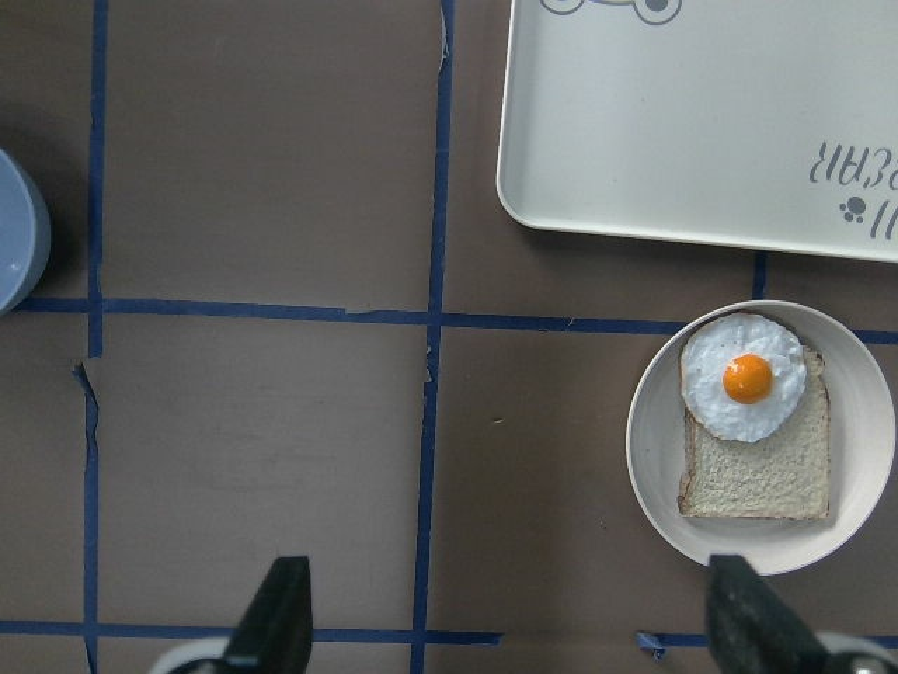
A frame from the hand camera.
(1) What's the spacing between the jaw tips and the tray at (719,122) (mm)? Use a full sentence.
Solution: The distance separating the tray at (719,122) from the fingertips is 421 millimeters.
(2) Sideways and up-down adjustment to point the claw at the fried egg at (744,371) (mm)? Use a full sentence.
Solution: In the wrist camera view, aligning the jaws with the fried egg at (744,371) takes a move of 187 millimeters right and 3 millimeters up.
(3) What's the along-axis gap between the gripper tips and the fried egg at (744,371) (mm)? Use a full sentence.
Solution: For the fingertips to be even with the fried egg at (744,371), the arm must advance 293 millimeters.
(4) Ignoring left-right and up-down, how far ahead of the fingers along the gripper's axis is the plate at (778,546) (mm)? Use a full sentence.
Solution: The axial distance from the jaws to the plate at (778,546) is 309 millimeters.
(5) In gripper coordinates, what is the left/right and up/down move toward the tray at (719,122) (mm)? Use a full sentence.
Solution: To center the tray at (719,122) on the tool axis, the gripper moves 178 millimeters right and 178 millimeters up.
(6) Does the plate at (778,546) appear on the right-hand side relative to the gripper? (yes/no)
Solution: yes
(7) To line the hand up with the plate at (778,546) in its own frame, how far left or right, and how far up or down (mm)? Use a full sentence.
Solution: To line the gripper up with the plate at (778,546) in its own frame, it should move 225 millimeters right and 131 millimeters down.
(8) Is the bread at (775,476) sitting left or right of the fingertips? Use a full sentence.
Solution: Relative to my fingers, the bread at (775,476) is on my right.
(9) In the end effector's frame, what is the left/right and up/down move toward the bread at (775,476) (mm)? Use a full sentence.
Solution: In the gripper's own frame, pointing the fingers straight at the bread at (775,476) calls for a shift of 219 millimeters right and 77 millimeters down.
